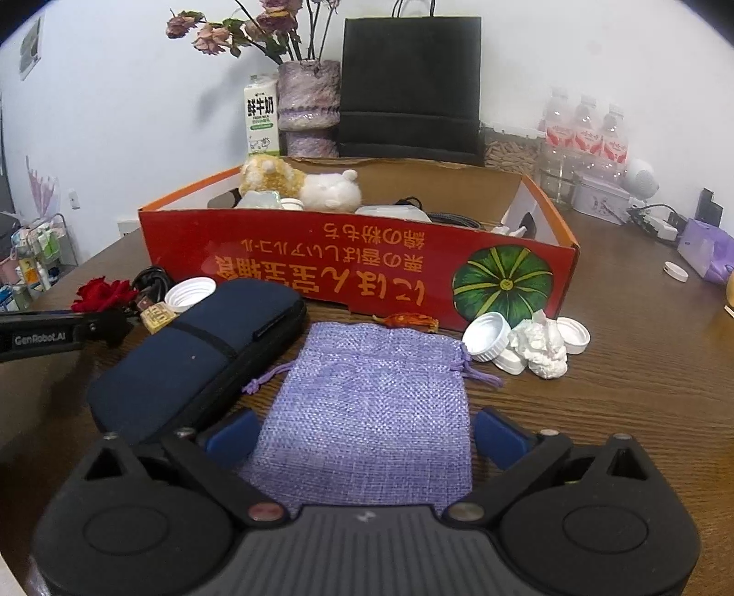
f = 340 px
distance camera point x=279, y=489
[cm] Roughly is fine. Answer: approx. 13 cm
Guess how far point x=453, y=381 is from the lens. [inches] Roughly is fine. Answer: approx. 7 in
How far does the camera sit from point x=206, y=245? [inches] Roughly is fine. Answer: approx. 9 in
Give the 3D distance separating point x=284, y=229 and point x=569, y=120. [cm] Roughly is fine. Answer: approx. 62 cm
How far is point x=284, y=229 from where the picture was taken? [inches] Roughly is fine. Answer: approx. 8 in
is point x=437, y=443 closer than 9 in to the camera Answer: yep
